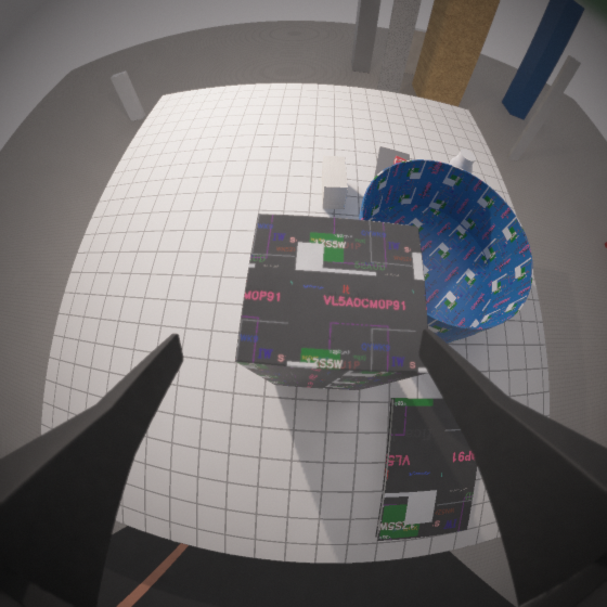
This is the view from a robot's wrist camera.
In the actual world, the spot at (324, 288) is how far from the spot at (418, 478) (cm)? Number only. 30.8
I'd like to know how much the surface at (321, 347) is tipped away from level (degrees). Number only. 0
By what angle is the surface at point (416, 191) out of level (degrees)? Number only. 87
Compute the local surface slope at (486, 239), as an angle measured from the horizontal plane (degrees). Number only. 87
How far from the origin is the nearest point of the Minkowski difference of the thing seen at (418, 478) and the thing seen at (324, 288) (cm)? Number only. 4.6
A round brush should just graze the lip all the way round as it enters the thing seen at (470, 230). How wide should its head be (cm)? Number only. 25.3
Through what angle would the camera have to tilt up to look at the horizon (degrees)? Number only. 71
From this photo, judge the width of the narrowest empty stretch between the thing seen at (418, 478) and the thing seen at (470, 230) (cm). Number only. 7.7
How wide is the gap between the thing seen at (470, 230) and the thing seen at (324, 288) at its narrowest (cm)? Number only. 1.5
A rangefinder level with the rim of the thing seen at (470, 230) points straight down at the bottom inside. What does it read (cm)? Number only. 10.3
